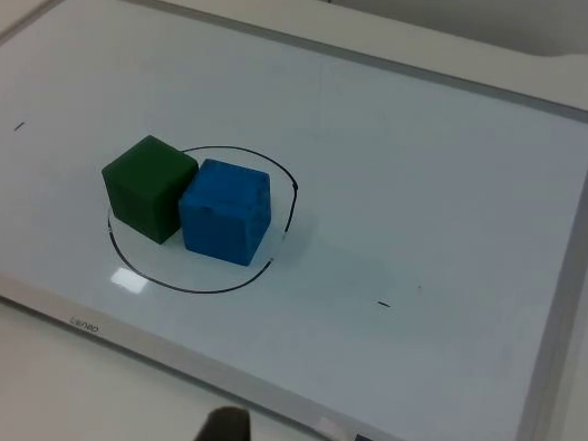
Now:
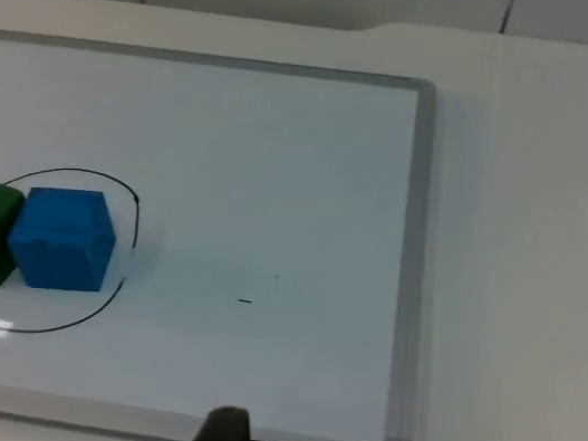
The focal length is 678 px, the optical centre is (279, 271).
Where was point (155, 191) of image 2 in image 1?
[315, 182]
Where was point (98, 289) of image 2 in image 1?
[248, 264]
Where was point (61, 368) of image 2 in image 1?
[203, 331]
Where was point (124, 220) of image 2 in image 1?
[281, 204]
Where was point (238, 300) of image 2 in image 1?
[376, 302]
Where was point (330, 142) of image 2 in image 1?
[497, 164]
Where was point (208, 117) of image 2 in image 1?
[377, 120]
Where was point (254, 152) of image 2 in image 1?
[418, 161]
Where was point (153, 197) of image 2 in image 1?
[310, 186]
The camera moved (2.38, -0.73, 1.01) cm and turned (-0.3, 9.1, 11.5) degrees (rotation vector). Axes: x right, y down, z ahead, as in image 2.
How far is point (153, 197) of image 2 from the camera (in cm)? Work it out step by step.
Match in image 1: (310, 186)
Lens distortion: small
Without the rotation = (310, 186) rotated by (0.3, -9.1, -11.5) degrees = (185, 188)
Disparity in x = 185 - 153 = 32 px
Pixels from centre = 185 - 279 = -94 px
Depth = (focal length × move right - pixels from centre × move ahead) / disparity = (678 × 2.38 - (-94) × 1.01) / 32 = (1613.64 - (-94.94)) / 32 = 1708.58 / 32 = 53.4 cm
